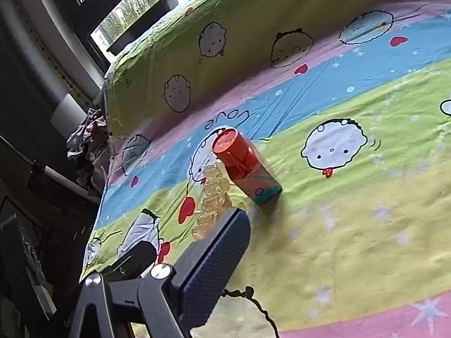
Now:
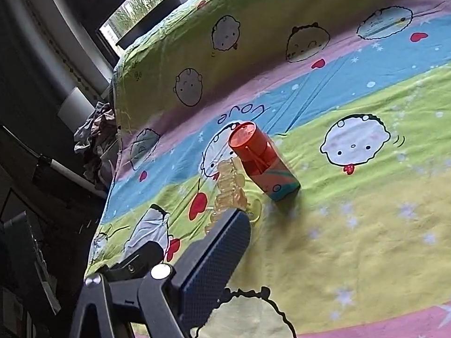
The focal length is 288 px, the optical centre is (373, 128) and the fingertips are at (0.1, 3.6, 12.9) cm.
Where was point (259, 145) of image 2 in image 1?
[241, 151]
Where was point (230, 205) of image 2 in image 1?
[216, 208]
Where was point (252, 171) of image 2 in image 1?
[234, 176]
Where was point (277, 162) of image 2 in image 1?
[258, 167]
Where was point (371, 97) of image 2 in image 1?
[350, 101]
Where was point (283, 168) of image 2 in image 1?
[265, 172]
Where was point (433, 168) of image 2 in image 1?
[407, 170]
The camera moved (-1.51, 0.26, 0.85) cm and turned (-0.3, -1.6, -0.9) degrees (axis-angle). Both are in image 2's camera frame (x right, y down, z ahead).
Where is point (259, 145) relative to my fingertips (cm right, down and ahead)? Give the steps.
Match in image 1: (241, 151)
Lens distortion: too large to triangulate
Depth by eye: about 24.9 cm
Right of the camera: about -10.4 cm
Down from the camera: about 1.6 cm
From the fingertips = (right, down, depth) - fingertips = (-10.4, 1.6, 24.9) - (0.1, 3.6, 12.9) = (-10.5, -2.0, 12.0) cm
Is that point where the fingertips would close? no
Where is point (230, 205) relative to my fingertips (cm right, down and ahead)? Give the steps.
Match in image 1: (216, 208)
Lens distortion: too large to triangulate
Depth by eye: about 25.8 cm
Right of the camera: about -14.4 cm
Down from the camera: about 7.8 cm
From the fingertips = (right, down, depth) - fingertips = (-14.4, 7.8, 25.8) - (0.1, 3.6, 12.9) = (-14.5, 4.2, 12.9) cm
Is that point where the fingertips would close? no
